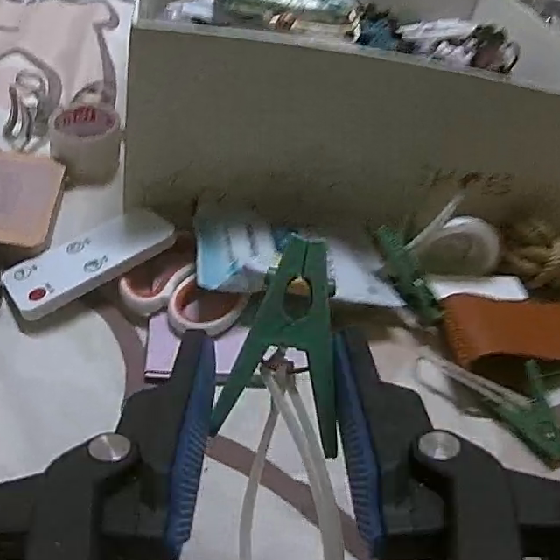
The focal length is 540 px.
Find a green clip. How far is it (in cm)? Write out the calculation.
Position in the image: (402, 270)
Edge pixels: (381, 228), (432, 325)
Size in pixels = √((432 - 381)² + (325 - 228)²) = 110 px
True size ≈ 5.4 cm
Distance from the camera = focal length × true size / size in pixels = 540 × 5.4 / 110 = 26.5 cm
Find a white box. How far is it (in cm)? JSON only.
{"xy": [296, 128], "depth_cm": 25.4}
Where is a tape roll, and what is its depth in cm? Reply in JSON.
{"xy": [87, 132], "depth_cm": 31.3}
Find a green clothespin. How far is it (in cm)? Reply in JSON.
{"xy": [290, 318], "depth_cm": 12.2}
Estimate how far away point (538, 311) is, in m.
0.267
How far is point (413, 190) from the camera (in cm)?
28.6
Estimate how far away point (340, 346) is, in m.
0.111
